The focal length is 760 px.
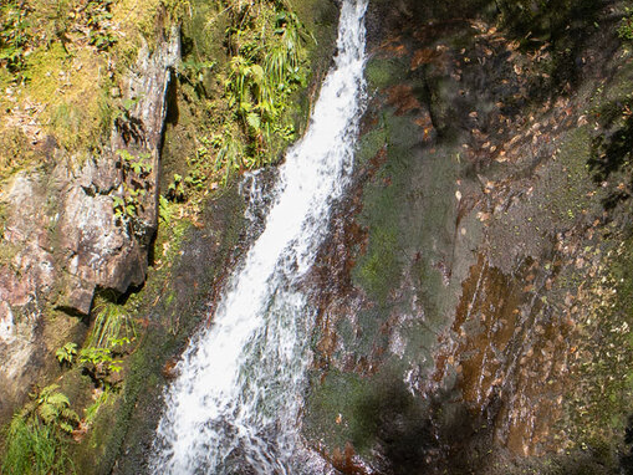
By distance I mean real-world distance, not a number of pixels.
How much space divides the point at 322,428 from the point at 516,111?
3.37m

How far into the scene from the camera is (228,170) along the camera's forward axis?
24.3 ft

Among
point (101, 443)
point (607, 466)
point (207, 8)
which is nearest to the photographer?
point (607, 466)

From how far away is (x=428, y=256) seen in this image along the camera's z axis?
6.65 m

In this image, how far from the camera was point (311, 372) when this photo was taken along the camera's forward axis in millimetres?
6480

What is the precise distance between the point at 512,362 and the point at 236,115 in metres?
3.60

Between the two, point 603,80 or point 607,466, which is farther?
point 603,80

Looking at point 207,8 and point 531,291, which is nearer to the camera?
point 531,291

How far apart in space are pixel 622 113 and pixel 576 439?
2.81 meters

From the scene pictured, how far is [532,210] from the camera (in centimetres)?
643

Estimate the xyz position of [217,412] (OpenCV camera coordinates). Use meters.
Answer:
(-0.78, 1.45, 6.35)

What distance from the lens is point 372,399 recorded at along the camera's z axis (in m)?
6.23

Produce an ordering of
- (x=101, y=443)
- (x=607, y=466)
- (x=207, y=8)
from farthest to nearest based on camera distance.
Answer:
(x=207, y=8) > (x=101, y=443) > (x=607, y=466)

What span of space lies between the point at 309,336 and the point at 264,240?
1.08 metres

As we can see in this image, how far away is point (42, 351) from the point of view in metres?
6.00

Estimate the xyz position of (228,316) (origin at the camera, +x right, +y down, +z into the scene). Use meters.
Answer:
(-0.74, 0.70, 6.81)

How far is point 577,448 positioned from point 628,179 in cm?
224

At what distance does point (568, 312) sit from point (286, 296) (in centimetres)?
246

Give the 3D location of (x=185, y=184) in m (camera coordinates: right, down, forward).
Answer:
(-1.17, -0.48, 7.21)

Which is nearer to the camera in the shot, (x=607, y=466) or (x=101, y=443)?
(x=607, y=466)

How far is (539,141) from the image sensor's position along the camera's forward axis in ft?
22.0

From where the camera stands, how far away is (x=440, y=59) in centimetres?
745

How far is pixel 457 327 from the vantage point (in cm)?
628
